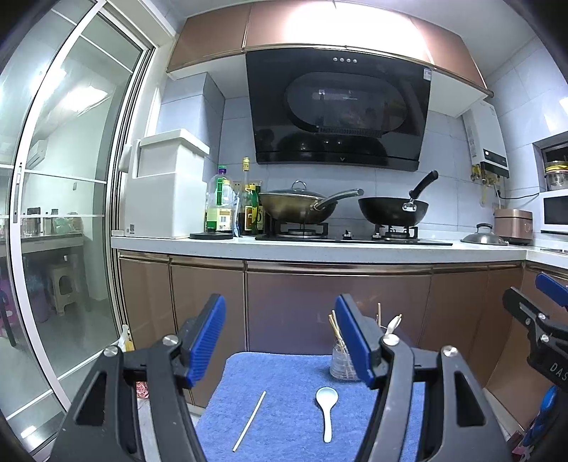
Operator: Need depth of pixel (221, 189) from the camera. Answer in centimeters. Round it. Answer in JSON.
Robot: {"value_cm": 77}
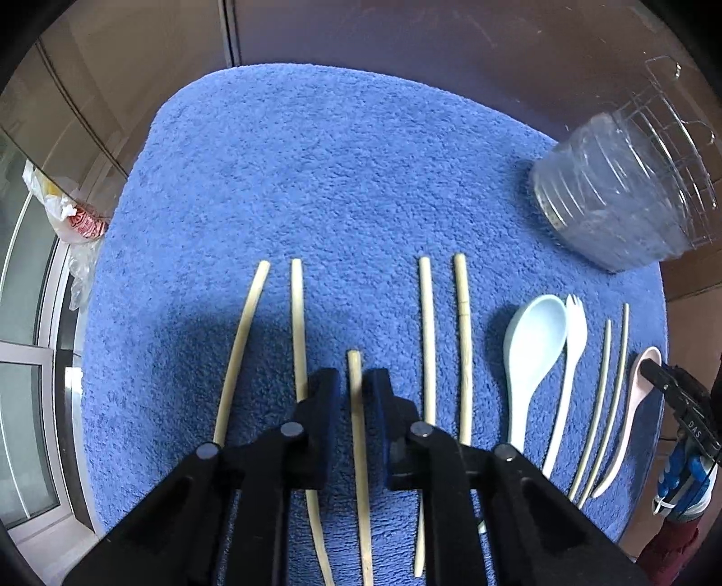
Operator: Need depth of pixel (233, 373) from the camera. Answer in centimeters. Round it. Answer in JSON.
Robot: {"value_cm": 11}
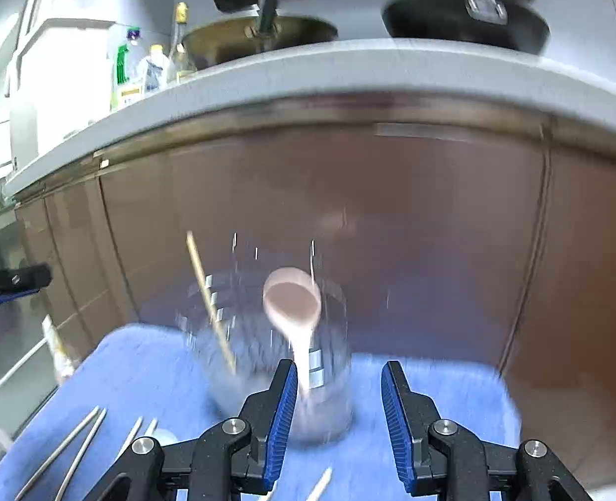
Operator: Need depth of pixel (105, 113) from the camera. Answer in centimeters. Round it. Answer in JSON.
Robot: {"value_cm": 55}
